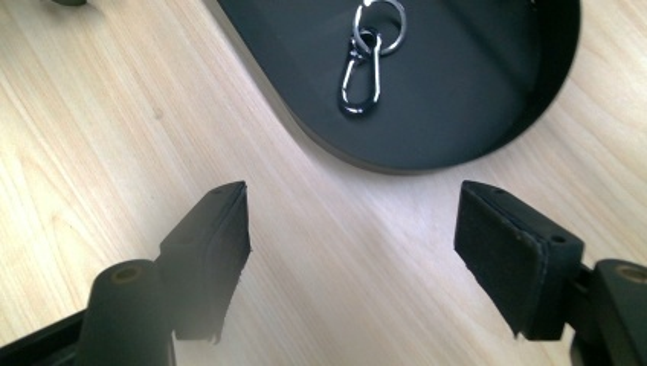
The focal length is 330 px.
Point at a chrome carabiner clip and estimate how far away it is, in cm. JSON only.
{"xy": [360, 57], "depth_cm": 18.7}
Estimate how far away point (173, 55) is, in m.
0.195
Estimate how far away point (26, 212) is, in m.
0.186
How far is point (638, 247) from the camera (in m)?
0.174
